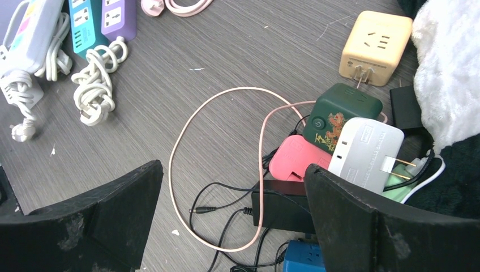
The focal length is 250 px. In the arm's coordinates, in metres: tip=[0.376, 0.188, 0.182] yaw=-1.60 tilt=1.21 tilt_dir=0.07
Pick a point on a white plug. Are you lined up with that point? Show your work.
White plug: at (371, 140)
Where the gripper would land if lowered straight down: (261, 191)
Error right in the image ≈ 0.101 m
Error up in the image ≈ 0.034 m
Image right, in the arm's axes = (cos(yaw), sin(yaw)) = (cos(-1.60), sin(-1.60)) = (-0.029, -1.000)
Image up, in the arm's axes = (-sin(yaw), cos(yaw)) = (1.000, -0.029)
Move = error right × image right + error up × image up = 0.101 × (-0.029, -1.000) + 0.034 × (1.000, -0.029) = (0.031, -0.102) m
Goal = tip + move = (0.376, 0.188) + (0.031, -0.102) = (0.407, 0.086) m
Length of the move = √(0.031² + (-0.102)²) = 0.107 m
Lined up (within 0.02 m)? 0.107 ≥ 0.02, so no
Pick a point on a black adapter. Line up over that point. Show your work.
Black adapter: at (285, 216)
Where the gripper would land if lowered straight down: (261, 191)
Error right in the image ≈ 0.023 m
Error up in the image ≈ -0.026 m
Image right, in the arm's axes = (cos(yaw), sin(yaw)) = (cos(-1.60), sin(-1.60)) = (-0.029, -1.000)
Image up, in the arm's axes = (-sin(yaw), cos(yaw)) = (1.000, -0.029)
Move = error right × image right + error up × image up = 0.023 × (-0.029, -1.000) + (-0.026) × (1.000, -0.029) = (-0.027, -0.022) m
Goal = tip + move = (0.376, 0.188) + (-0.027, -0.022) = (0.349, 0.166) m
Length of the move = √((-0.027)² + (-0.022)²) = 0.035 m
Already lined up (within 0.02 m)? 0.035 ≥ 0.02, so no
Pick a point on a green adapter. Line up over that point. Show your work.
Green adapter: at (344, 103)
Where the gripper would land if lowered straight down: (261, 191)
Error right in the image ≈ 0.087 m
Error up in the image ≈ 0.076 m
Image right, in the arm's axes = (cos(yaw), sin(yaw)) = (cos(-1.60), sin(-1.60)) = (-0.029, -1.000)
Image up, in the arm's axes = (-sin(yaw), cos(yaw)) = (1.000, -0.029)
Move = error right × image right + error up × image up = 0.087 × (-0.029, -1.000) + 0.076 × (1.000, -0.029) = (0.073, -0.089) m
Goal = tip + move = (0.376, 0.188) + (0.073, -0.089) = (0.449, 0.099) m
Length of the move = √(0.073² + (-0.089)²) = 0.115 m
Already lined up (within 0.02 m)? 0.115 ≥ 0.02, so no
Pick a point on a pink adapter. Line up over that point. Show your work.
Pink adapter: at (297, 154)
Where the gripper would land if lowered straight down: (261, 191)
Error right in the image ≈ 0.039 m
Error up in the image ≈ 0.041 m
Image right, in the arm's axes = (cos(yaw), sin(yaw)) = (cos(-1.60), sin(-1.60)) = (-0.029, -1.000)
Image up, in the arm's axes = (-sin(yaw), cos(yaw)) = (1.000, -0.029)
Move = error right × image right + error up × image up = 0.039 × (-0.029, -1.000) + 0.041 × (1.000, -0.029) = (0.040, -0.040) m
Goal = tip + move = (0.376, 0.188) + (0.040, -0.040) = (0.416, 0.148) m
Length of the move = √(0.040² + (-0.040)²) = 0.057 m
Already lined up (within 0.02 m)? 0.057 ≥ 0.02, so no
